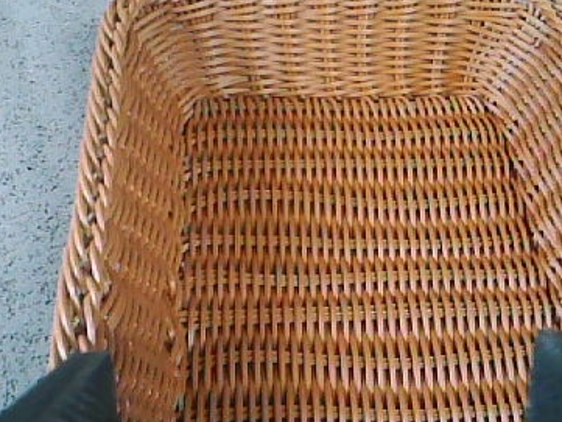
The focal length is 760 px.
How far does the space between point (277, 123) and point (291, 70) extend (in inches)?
1.29

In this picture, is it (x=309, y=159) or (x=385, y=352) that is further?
(x=309, y=159)

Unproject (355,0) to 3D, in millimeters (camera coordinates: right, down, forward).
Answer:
(39, -111, 398)

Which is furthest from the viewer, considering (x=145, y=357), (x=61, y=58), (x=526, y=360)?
(x=61, y=58)

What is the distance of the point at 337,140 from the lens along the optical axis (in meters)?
0.403

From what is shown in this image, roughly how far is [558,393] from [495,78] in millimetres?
341

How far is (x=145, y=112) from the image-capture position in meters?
0.374

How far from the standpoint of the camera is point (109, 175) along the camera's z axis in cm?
32.0

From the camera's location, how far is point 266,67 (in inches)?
16.52

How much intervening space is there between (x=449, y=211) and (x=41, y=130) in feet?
0.721

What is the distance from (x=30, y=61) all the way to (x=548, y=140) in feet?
0.958

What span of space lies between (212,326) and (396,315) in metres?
0.081

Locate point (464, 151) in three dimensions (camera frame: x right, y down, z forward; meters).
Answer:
(0.097, -0.031, 0.398)

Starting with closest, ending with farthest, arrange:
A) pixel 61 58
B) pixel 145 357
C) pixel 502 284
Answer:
pixel 145 357 < pixel 502 284 < pixel 61 58

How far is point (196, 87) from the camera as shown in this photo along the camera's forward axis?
41.9 centimetres

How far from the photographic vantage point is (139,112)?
369 mm

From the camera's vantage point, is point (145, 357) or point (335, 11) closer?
point (145, 357)

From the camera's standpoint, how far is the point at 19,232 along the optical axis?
1.242 ft

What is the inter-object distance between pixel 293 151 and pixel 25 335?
154 mm

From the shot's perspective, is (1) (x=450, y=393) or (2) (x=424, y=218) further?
(2) (x=424, y=218)

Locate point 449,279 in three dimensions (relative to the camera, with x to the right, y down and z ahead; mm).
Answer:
(78, 32, 352)

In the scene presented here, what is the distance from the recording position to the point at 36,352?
340 millimetres

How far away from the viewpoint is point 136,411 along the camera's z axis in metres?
0.287
